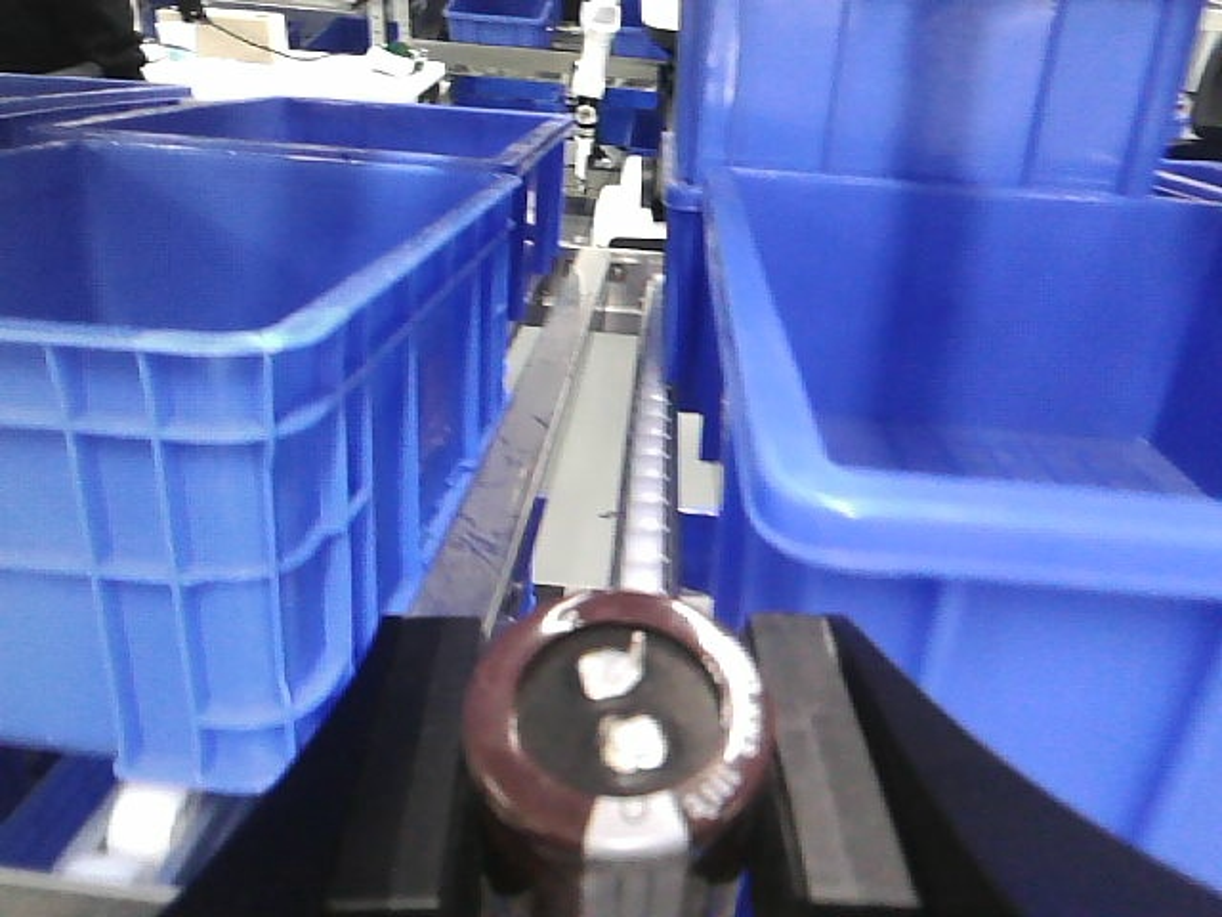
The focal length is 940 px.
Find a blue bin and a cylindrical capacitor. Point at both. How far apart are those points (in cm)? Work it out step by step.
Blue bin: pixel (252, 344), depth: about 26.4 cm
Cylindrical capacitor: pixel (617, 725), depth: about 8.3 cm
Gap across the image: about 11.1 cm
Depth gap = 26.4 - 8.3 = 18.1 cm
Distance = sqrt(gap across the image^2 + depth gap^2) = sqrt(11.1^2 + 18.1^2) = 21.2 cm
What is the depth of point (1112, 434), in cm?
64.5
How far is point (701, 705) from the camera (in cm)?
8.6
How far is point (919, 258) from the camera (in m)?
0.619
